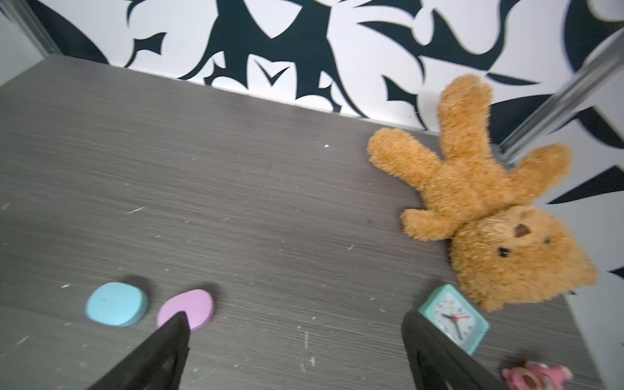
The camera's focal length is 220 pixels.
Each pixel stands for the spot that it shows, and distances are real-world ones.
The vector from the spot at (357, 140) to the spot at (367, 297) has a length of 304 millimetres.
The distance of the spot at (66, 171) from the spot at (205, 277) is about 319 millimetres.
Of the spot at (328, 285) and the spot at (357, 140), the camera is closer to the spot at (328, 285).
